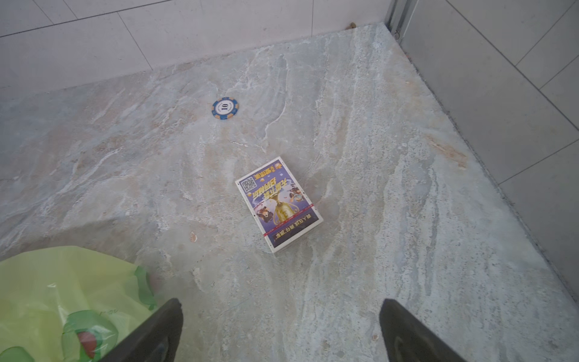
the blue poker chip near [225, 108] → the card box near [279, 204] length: 180 millimeters.
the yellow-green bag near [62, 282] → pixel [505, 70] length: 489 millimeters.
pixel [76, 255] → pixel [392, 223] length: 306 millimeters.
